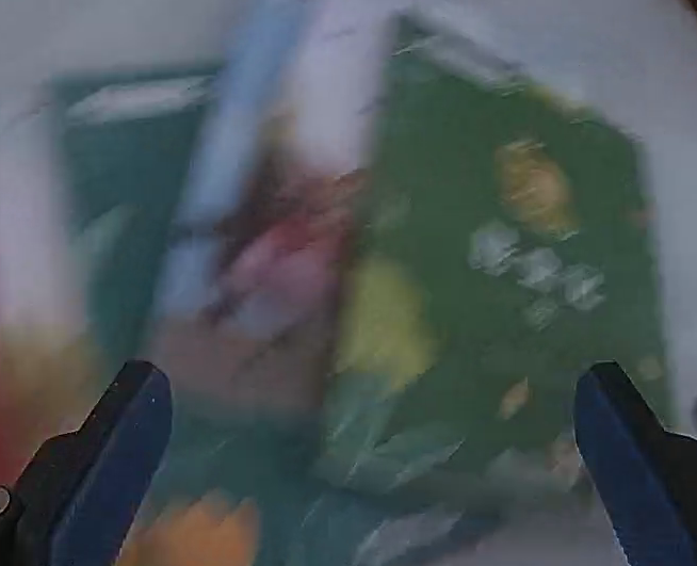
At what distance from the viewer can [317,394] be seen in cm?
21.5

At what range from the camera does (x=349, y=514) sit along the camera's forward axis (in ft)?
0.680

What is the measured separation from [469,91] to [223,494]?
8.14 inches

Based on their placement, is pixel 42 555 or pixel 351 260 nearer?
pixel 42 555

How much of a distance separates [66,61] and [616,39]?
349mm

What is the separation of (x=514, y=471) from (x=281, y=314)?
0.321 ft

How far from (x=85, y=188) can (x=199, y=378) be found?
0.275 feet

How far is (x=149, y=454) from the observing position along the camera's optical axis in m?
0.106

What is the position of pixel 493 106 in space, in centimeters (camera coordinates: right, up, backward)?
(6.9, 8.3, -29.7)

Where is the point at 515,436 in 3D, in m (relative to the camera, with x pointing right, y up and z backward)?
(0.059, -0.056, -0.226)

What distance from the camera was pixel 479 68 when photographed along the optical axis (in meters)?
0.308

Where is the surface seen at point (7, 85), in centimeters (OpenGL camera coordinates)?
(-15.1, 8.2, -25.0)

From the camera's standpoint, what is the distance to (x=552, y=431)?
23.4 cm

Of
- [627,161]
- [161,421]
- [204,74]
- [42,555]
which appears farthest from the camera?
[627,161]

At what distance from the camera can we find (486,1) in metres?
0.372

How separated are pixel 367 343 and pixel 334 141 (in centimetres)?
8.7

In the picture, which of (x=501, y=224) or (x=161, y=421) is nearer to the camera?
(x=161, y=421)

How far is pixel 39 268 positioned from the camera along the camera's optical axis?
0.211 metres

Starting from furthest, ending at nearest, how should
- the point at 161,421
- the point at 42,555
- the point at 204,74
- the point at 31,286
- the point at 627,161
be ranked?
the point at 627,161 → the point at 204,74 → the point at 31,286 → the point at 161,421 → the point at 42,555

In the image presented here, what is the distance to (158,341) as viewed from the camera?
205mm

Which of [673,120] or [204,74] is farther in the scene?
[673,120]

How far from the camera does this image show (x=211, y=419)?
0.205 metres

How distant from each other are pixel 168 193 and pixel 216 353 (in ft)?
0.215
